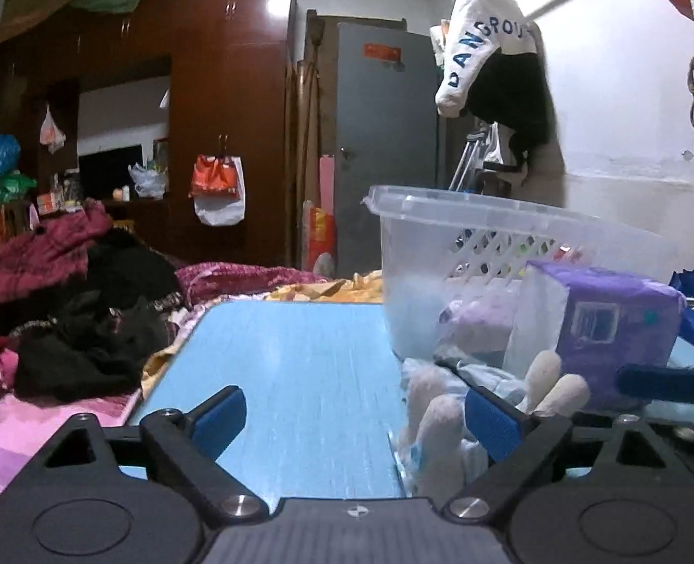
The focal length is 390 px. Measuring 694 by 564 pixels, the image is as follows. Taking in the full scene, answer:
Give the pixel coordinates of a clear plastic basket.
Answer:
(458, 225)

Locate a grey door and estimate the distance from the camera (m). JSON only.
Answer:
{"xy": [385, 142], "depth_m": 2.606}

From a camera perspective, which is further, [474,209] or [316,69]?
[316,69]

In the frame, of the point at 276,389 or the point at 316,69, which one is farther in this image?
the point at 316,69

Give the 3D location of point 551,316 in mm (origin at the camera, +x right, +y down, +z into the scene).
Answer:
(125, 20, 213)

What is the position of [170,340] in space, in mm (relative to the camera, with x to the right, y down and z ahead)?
(-475, 152, 958)

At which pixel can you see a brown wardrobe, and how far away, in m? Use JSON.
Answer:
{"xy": [219, 106], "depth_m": 2.168}

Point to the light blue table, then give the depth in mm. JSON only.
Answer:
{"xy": [302, 366], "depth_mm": 298}

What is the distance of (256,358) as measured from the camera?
0.305 m

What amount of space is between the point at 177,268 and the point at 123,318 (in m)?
0.413

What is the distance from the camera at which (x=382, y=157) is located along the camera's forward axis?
103.64 inches

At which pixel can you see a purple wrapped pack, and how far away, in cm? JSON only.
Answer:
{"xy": [619, 329], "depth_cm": 19.9}

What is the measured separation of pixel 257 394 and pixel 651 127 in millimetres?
1140

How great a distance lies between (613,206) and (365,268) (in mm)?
1990

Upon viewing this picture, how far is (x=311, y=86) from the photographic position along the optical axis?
2542mm

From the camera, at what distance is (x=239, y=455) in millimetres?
196

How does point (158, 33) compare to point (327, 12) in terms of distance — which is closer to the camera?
point (158, 33)

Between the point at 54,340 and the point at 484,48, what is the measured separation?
1.533 metres

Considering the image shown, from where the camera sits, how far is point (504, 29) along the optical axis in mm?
1191

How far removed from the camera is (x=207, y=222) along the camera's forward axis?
2290mm

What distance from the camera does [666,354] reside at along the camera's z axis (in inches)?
8.10

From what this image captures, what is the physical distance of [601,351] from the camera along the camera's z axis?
0.202 meters
